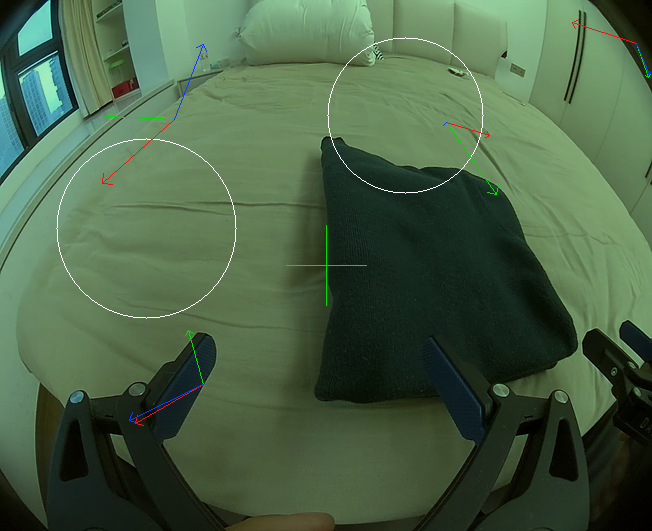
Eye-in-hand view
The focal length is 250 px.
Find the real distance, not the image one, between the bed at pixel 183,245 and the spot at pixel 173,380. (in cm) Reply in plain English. Roughly 18.6 cm.
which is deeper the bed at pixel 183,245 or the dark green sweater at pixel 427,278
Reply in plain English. The bed sits farther back.
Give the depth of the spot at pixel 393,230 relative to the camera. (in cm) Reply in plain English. Looks like 20.4 cm.
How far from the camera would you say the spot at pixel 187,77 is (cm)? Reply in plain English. It's about 119.1 cm away.
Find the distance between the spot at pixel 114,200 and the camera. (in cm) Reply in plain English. Close to 27.9 cm.
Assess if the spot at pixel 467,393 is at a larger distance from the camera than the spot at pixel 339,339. No
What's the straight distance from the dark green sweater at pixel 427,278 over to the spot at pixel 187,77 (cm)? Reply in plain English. Approximately 190.3 cm.
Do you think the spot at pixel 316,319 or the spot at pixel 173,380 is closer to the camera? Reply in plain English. That's the spot at pixel 173,380.
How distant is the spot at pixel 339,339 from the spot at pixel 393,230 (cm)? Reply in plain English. Close to 10.3 cm.
